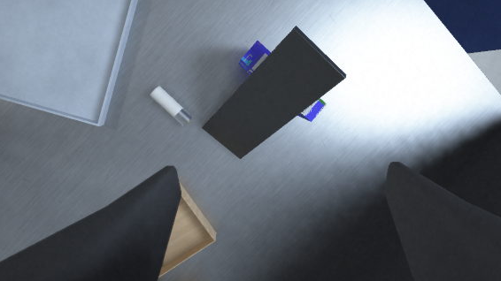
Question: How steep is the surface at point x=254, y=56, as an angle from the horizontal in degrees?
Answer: 0

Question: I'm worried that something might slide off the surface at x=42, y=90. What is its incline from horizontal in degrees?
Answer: 0

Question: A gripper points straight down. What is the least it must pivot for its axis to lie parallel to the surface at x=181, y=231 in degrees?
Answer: 90

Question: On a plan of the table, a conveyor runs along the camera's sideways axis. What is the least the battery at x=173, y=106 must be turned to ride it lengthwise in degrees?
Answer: 45

